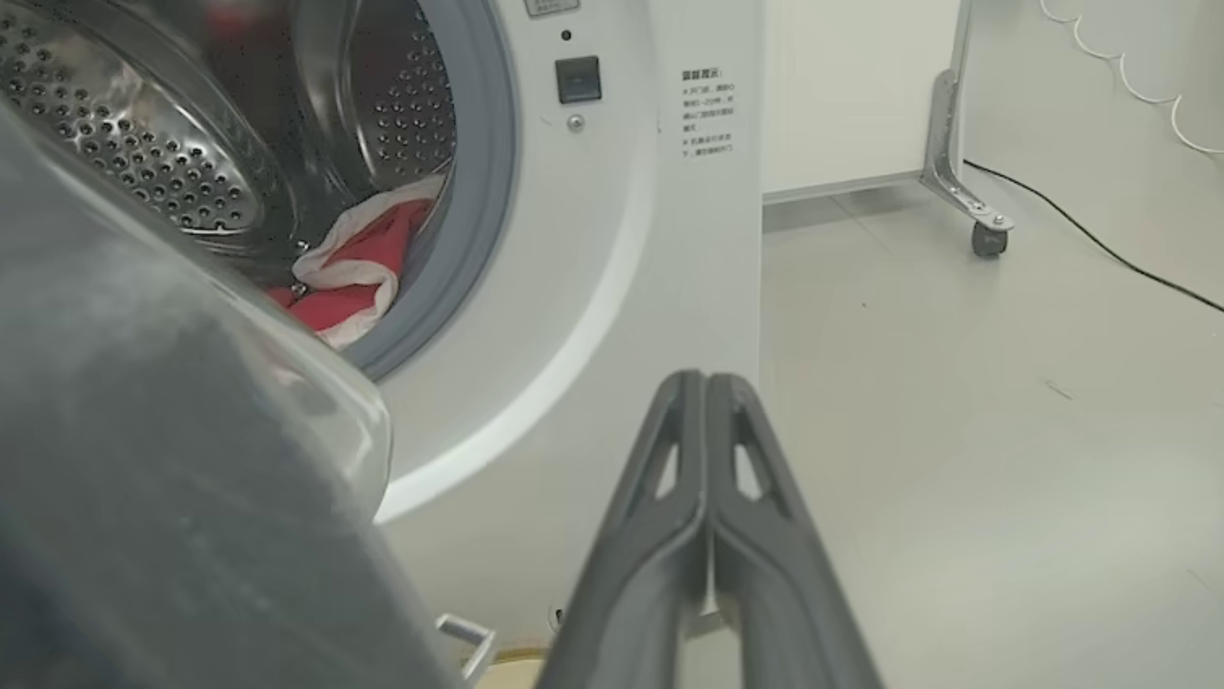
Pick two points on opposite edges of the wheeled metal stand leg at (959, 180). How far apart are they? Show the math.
Real size ≈ 23.0 cm
Edge pixels: (932, 109), (988, 257)
Apparent size = √((988 − 932)² + (257 − 109)²) = 158 px
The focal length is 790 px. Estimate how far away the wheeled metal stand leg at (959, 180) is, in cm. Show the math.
Depth = focal length × real size / apparent size = 790 × 23.0 / 158 = 115.0 cm
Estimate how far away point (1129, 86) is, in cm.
163.8
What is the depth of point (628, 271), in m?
0.404
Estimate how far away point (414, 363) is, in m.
0.406
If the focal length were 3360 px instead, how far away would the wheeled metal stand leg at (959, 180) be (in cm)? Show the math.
Depth = focal length × real size / apparent size = 3360 × 23.0 / 158 = 489.1 cm
